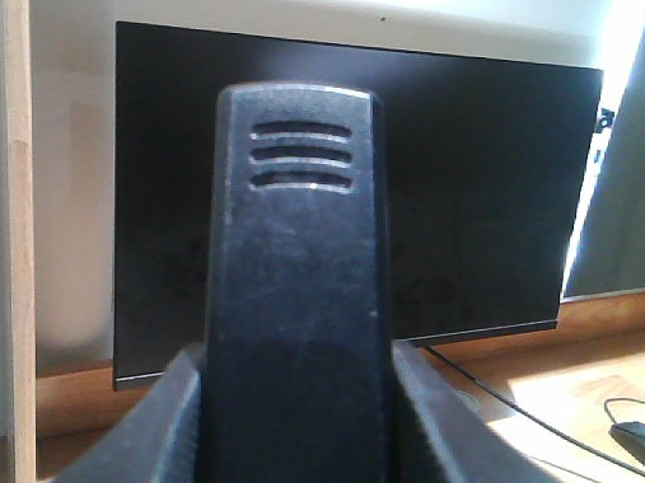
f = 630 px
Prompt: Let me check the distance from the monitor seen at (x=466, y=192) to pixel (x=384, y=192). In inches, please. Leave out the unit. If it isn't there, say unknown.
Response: 23.1

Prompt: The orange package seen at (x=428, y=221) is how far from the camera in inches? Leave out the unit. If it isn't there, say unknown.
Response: unknown

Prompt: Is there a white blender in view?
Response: no

